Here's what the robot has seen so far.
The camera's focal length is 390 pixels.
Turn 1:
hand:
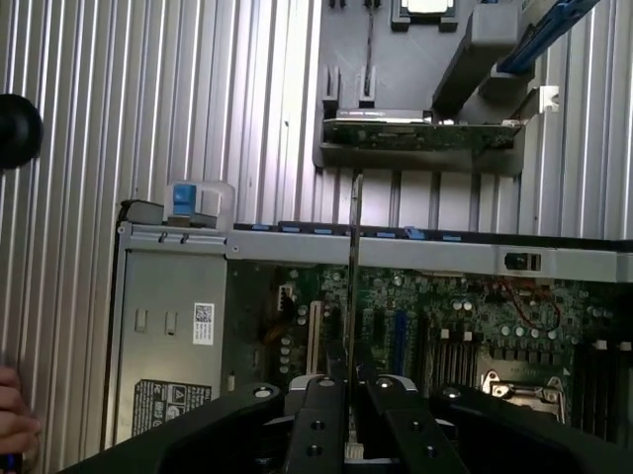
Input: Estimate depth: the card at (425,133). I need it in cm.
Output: about 32.8 cm
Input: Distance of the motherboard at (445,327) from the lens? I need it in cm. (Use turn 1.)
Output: about 36.5 cm
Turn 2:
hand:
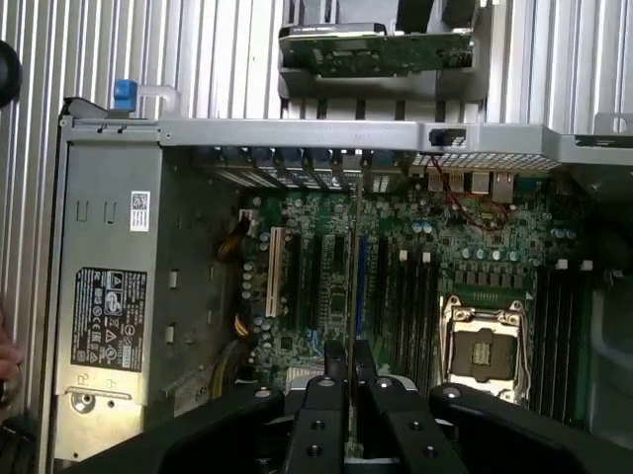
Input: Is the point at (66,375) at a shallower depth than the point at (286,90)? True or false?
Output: true
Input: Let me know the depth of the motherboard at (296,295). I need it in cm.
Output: about 37.3 cm
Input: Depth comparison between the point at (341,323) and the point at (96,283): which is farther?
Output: the point at (341,323)
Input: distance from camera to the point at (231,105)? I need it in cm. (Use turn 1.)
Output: about 40.9 cm
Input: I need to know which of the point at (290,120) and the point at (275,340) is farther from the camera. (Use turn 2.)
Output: the point at (275,340)
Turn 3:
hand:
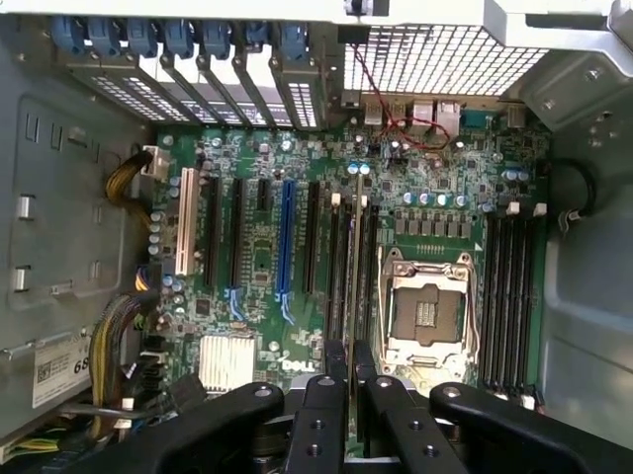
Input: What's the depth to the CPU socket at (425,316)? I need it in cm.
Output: about 30.8 cm
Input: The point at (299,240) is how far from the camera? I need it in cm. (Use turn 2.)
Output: about 37.2 cm
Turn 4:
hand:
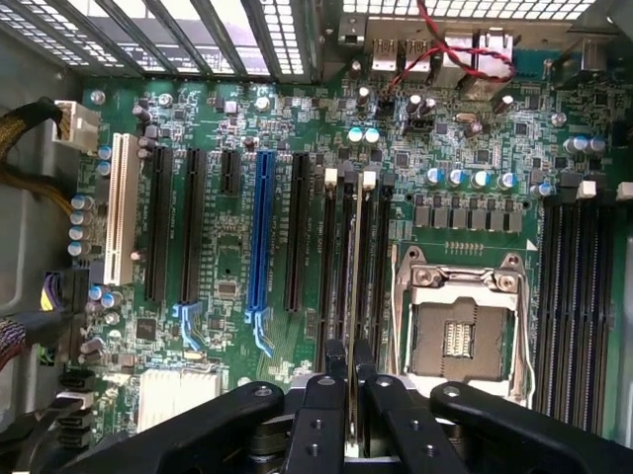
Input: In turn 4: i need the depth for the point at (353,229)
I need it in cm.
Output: about 22.0 cm
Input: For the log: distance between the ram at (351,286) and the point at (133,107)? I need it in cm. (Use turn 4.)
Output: about 16.7 cm
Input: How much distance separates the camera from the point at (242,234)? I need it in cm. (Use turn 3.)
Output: about 31.7 cm
